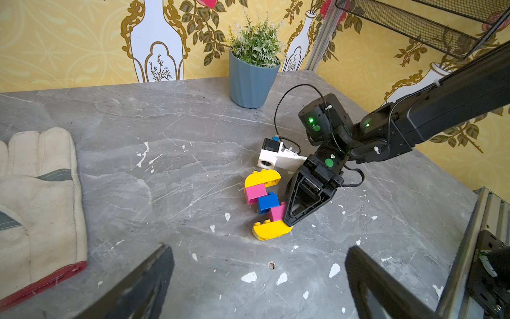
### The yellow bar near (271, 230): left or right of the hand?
right

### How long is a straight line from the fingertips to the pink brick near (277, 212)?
7.3 inches

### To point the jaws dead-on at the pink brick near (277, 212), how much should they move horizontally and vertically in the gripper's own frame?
right by 1.2 inches, then down by 4.4 inches

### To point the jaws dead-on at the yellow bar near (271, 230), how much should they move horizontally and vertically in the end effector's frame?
right by 0.9 inches, then down by 5.0 inches

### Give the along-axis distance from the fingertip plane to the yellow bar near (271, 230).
5.0 inches

